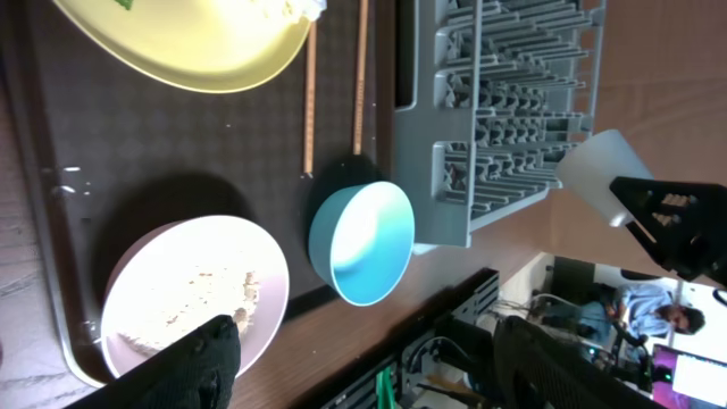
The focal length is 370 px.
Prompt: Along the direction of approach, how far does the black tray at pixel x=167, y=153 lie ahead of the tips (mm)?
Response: 163 millimetres.

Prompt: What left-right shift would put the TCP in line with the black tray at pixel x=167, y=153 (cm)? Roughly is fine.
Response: Left: 13 centimetres.

